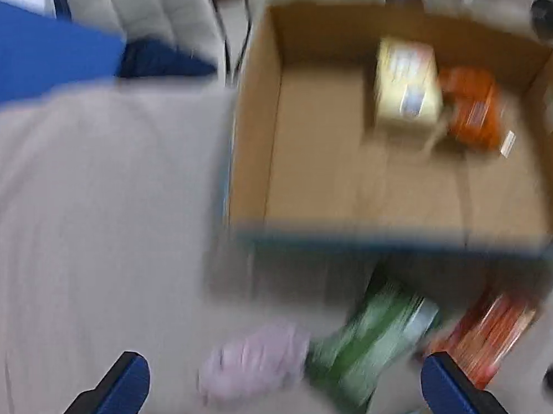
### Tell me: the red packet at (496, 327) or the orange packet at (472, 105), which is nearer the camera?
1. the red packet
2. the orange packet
1

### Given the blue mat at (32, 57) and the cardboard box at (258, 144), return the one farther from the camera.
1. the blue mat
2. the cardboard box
1

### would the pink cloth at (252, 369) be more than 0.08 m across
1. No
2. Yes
1

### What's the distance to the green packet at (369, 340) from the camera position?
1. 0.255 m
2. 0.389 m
1

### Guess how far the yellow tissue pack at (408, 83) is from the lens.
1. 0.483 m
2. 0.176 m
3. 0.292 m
3

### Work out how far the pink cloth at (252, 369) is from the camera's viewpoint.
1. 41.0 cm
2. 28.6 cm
2

